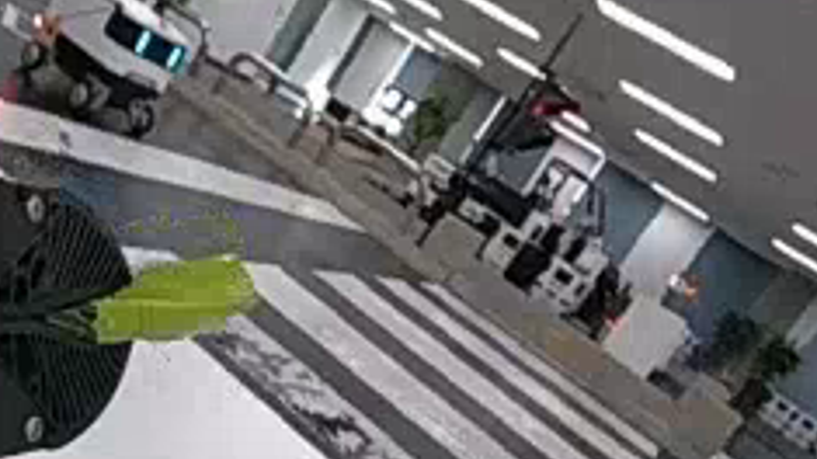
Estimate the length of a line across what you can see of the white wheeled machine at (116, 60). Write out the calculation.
True span ≈ 89.7 cm
Edge pixels: (39, 14), (164, 89)
Span in pixels = √((164 − 39)² + (89 − 14)²) = 146 px
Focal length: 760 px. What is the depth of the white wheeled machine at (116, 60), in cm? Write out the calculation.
Depth = focal length × true span / span in pixels = 760 × 89.7 / 146 = 466.9 cm
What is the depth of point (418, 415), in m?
3.253
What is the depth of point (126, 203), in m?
3.475
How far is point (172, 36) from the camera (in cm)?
456.3
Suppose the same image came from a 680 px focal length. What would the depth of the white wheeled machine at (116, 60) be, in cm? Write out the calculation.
Depth = focal length × true span / span in pixels = 680 × 89.7 / 146 = 417.8 cm
